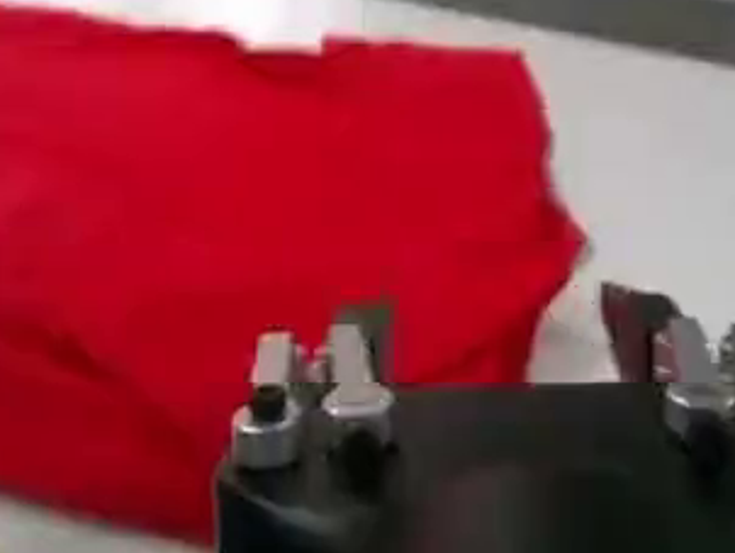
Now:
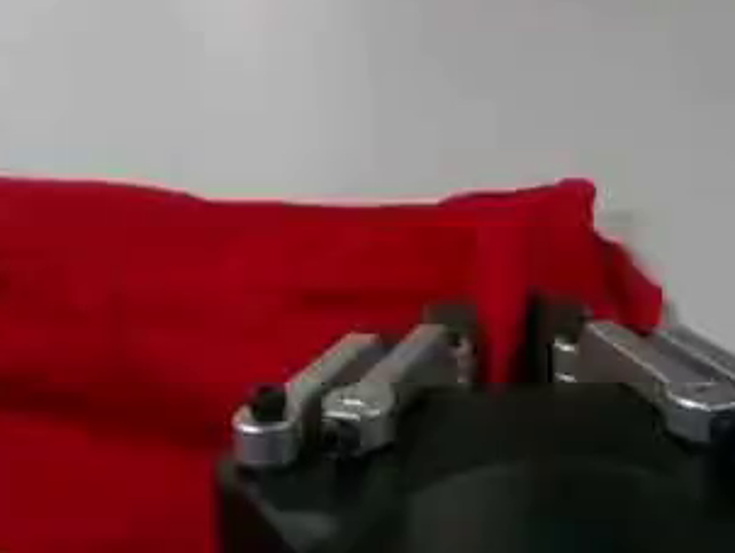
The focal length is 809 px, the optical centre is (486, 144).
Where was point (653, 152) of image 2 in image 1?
[574, 147]
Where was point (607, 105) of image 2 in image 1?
[546, 118]
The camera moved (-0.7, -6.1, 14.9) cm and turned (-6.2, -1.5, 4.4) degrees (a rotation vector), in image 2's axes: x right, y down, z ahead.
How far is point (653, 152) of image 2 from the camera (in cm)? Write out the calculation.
Match in image 1: (574, 147)
Lens distortion: small
Corrected for the turn = (574, 147) rotated by (6.2, 1.5, -4.4) degrees = (593, 51)
Parallax in y = 51 − 152 = -101 px
Pixels from centre = 51 − 144 = -93 px
Depth = (focal length × move down − pixels from centre × move ahead) ÷ parallax = (809 × (-6.1) − (-93) × 14.9) ÷ (-101) = (-4934.9 − (-1385.7)) ÷ (-101) = -3549.2 ÷ (-101) = 35.1 cm
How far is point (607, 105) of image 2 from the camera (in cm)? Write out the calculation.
Match in image 1: (546, 118)
Lens distortion: small
Corrected for the turn = (546, 118) rotated by (6.2, 1.5, -4.4) degrees = (562, 24)
Parallax in y = 24 − 105 = -81 px
Pixels from centre = 24 − 144 = -120 px
Depth = (focal length × move down − pixels from centre × move ahead) ÷ parallax = (809 × (-6.1) − (-120) × 14.9) ÷ (-81) = (-4934.9 − (-1788)) ÷ (-81) = -3146.9 ÷ (-81) = 38.9 cm
